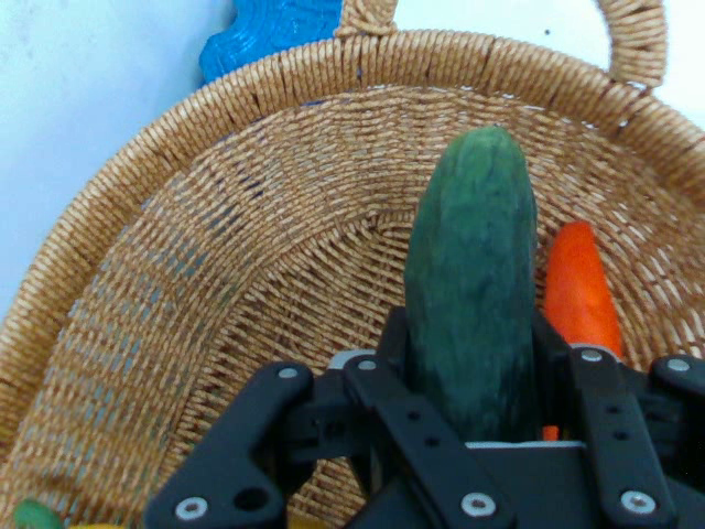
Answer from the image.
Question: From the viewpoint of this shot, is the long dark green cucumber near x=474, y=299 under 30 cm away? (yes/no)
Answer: yes

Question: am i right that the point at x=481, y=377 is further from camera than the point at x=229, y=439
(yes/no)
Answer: yes

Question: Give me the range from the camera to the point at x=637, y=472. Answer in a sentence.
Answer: The distance between the camera and the point at x=637, y=472 comes out to 10.0 cm.

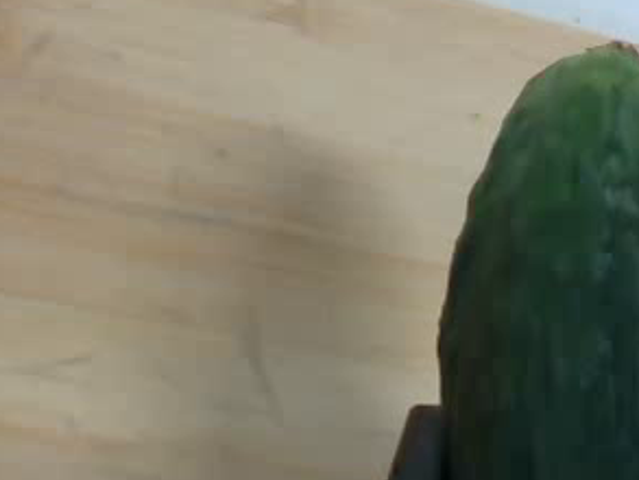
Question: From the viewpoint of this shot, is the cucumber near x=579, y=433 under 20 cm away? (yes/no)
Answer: yes

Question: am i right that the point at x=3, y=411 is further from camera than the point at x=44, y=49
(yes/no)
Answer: no

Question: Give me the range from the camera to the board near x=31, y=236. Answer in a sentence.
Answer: The distance between the camera and the board near x=31, y=236 comes out to 24.0 cm.

